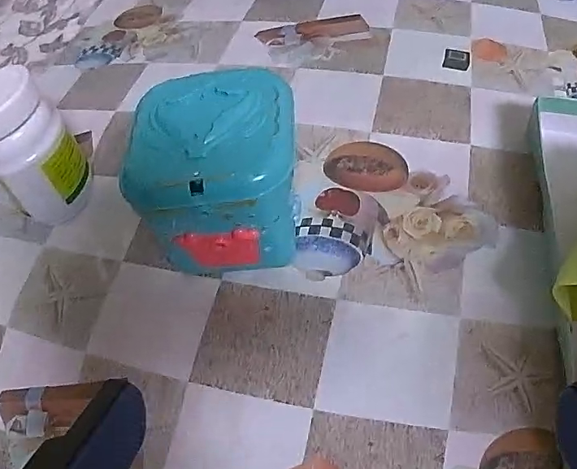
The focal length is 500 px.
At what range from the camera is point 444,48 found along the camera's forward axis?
36.5cm

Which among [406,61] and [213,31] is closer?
[406,61]

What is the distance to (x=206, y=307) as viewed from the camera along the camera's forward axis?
10.66 inches

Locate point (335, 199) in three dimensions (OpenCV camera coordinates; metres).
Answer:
(0.028, -0.021, 0.299)

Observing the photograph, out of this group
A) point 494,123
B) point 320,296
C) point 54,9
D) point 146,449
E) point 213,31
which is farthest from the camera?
point 54,9

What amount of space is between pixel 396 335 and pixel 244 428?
9.1cm

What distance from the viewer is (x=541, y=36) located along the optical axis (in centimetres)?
36.4

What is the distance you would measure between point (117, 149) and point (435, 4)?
0.978 feet

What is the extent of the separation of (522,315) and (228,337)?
15.8 cm

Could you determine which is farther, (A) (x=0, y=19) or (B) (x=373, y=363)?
(A) (x=0, y=19)

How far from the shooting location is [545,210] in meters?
0.255

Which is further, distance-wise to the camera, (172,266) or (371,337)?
(172,266)

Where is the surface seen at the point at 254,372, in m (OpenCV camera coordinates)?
(-0.018, 0.070, 0.247)

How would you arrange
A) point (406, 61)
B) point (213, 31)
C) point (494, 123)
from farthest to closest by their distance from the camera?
point (213, 31) > point (406, 61) > point (494, 123)

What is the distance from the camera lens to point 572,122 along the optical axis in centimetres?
29.3

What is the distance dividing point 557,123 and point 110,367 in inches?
12.59

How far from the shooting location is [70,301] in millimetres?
284

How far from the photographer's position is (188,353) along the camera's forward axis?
257 millimetres

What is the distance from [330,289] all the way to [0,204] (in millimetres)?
260

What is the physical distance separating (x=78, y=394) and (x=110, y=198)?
0.437 feet

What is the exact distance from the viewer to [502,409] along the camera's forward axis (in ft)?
0.716

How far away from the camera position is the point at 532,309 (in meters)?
0.243

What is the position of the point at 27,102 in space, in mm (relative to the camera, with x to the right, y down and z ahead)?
(-151, -75, 251)
